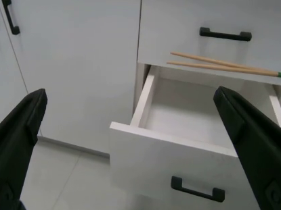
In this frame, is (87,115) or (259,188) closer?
(259,188)

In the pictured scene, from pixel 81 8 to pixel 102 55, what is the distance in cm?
12.7

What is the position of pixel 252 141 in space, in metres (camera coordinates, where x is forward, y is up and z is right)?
(0.103, -0.016, 0.049)

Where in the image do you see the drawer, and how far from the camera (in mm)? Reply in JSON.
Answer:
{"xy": [172, 147], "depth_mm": 391}

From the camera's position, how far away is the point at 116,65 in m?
0.598

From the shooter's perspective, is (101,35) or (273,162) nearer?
(273,162)

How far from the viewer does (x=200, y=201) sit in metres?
0.478

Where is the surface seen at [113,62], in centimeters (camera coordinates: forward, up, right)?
(59.4, 11.4, -7.4)

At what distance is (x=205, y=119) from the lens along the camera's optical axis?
685mm

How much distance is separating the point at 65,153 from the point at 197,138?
1.945 ft

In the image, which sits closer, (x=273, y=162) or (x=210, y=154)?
(x=273, y=162)

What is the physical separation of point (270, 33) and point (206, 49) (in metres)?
0.124

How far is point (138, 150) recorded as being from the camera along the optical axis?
0.417 m

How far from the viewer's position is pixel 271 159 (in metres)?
0.089

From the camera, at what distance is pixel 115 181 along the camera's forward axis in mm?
501

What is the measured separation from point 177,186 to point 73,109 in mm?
448

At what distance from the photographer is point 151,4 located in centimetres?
48.8

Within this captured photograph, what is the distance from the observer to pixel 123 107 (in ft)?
2.246
